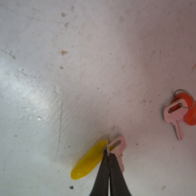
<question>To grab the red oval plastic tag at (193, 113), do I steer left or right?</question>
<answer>That's right.</answer>
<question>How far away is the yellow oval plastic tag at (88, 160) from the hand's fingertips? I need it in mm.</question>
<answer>Distance is 18 millimeters.</answer>
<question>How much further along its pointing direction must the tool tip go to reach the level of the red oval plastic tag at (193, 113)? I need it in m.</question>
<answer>Looks like 0.034 meters.</answer>
